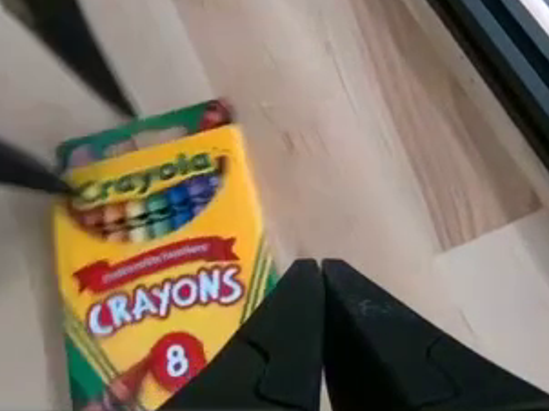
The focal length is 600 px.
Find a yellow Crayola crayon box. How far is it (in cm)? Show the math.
Position in the image: (160, 248)
Edge pixels: (60, 285), (263, 237)
Apparent span = √((263 - 60)² + (285 - 237)²) = 209 px
Actual span ≈ 7.2 cm
Distance from the camera = focal length · actual span / apparent span = 600 · 7.2 / 209 = 20.7 cm
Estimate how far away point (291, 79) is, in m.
0.235
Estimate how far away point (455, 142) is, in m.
0.217
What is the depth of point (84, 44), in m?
0.202
